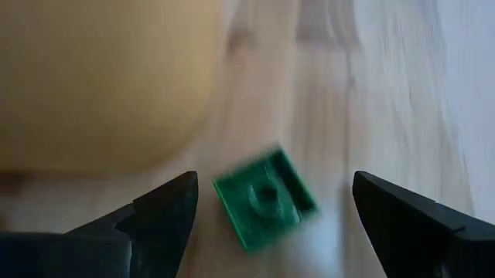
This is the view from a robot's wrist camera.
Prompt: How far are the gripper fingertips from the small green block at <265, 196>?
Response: 1 cm.

